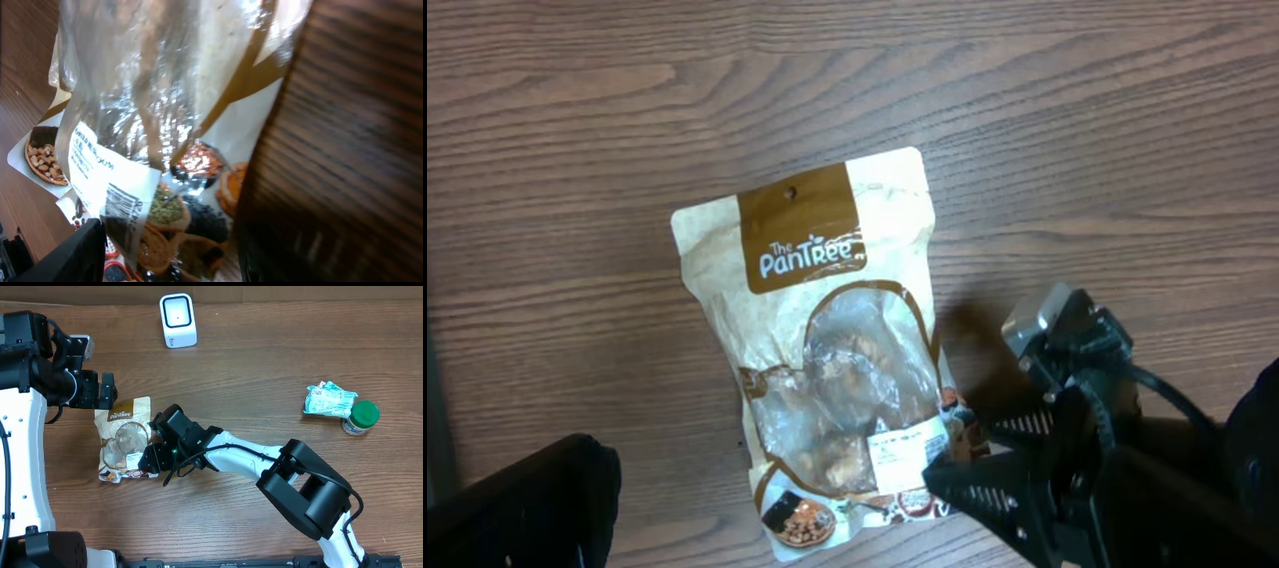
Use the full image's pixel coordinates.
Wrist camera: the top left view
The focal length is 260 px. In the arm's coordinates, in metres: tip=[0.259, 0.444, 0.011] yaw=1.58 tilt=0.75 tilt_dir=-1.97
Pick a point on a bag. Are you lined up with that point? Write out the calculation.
Bag: at (157, 117)
Going straight down, the gripper lands at: (177, 233)
Gap right in the image: about 0.000 m
Gap up in the image: about 0.043 m
Image right, in the arm's axes = (cos(yaw), sin(yaw)) = (cos(1.58), sin(1.58)) = (-0.009, 1.000)
Image up, in the arm's axes = (-sin(yaw), cos(yaw)) = (-1.000, -0.009)
Move = gap right * image right + gap up * image up = 0.000 * (-0.009, 1.000) + 0.043 * (-1.000, -0.009) = (-0.043, 0.000) m
Target = tip + move = (0.259, 0.444) + (-0.043, 0.000) = (0.216, 0.444) m
Length of the move = sqrt((-0.043)^2 + 0.000^2) = 0.043 m
Lined up (within 0.02 m)? 0.043 >= 0.02, so no
